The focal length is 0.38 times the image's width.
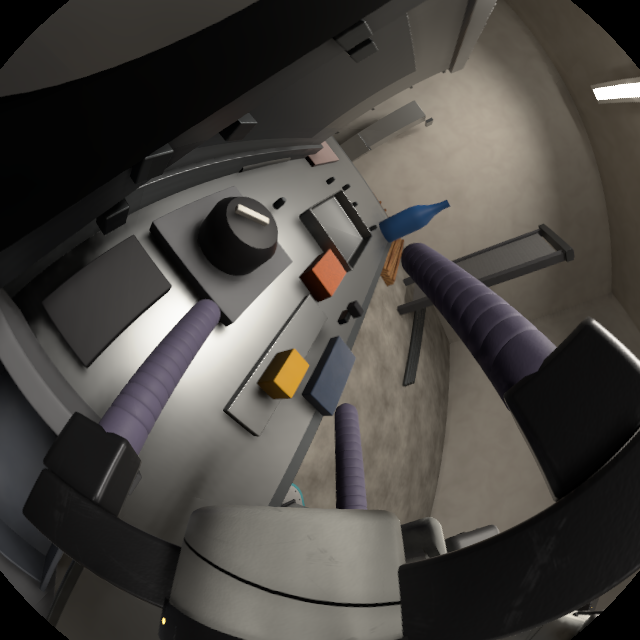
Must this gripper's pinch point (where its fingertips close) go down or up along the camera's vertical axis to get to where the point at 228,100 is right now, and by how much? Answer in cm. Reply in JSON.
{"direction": "up", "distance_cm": 15.7}

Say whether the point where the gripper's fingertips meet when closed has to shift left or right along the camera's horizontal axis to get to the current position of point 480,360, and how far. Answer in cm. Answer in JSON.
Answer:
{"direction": "right", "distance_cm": 3.7}

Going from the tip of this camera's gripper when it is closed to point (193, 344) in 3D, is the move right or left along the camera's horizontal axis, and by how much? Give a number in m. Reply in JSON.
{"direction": "left", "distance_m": 0.057}

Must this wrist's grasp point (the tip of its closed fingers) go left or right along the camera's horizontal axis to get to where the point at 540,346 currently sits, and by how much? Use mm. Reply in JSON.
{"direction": "right", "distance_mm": 42}

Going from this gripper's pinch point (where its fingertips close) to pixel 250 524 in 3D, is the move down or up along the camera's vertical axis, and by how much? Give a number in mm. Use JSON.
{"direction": "down", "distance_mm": 26}

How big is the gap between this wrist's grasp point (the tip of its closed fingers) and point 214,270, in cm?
19.7

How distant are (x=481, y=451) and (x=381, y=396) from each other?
2.352 metres

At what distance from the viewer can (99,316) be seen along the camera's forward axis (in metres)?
0.166

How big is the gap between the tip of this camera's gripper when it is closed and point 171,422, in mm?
199

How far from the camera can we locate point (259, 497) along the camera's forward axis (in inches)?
9.88

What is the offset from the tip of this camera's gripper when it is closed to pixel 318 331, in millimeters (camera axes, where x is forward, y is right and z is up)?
(267, -3, -12)

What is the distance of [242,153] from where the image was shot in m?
0.325

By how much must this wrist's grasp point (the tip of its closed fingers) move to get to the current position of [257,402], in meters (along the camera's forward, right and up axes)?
(0.145, -0.078, -0.095)

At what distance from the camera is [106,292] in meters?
0.175

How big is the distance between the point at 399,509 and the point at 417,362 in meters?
1.798

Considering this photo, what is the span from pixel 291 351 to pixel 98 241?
0.275 m

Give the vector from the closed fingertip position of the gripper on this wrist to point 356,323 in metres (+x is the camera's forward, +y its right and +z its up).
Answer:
(0.387, 0.078, 0.000)

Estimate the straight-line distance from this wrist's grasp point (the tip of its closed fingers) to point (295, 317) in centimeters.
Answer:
23.9

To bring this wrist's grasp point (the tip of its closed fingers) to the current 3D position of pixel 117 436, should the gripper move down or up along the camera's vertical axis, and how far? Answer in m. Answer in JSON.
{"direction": "down", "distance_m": 0.027}

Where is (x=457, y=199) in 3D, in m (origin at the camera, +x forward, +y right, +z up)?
(3.202, 2.228, 1.952)
